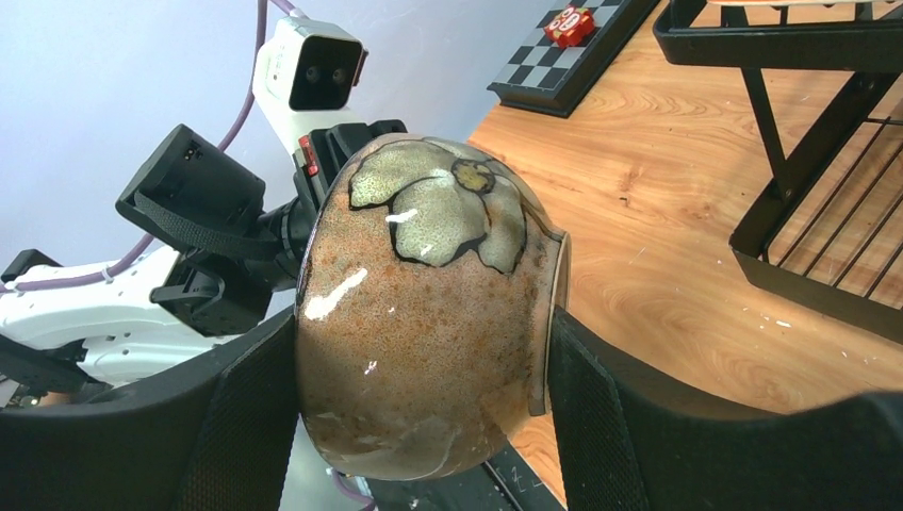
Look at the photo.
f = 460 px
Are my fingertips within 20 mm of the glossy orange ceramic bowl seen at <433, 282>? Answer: no
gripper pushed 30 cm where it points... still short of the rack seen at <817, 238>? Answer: no
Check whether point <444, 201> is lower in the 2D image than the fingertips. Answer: No.
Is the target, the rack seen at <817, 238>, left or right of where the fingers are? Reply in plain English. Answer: With respect to the fingers, the rack seen at <817, 238> is located on the right.
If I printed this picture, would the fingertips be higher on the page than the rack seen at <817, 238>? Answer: No.
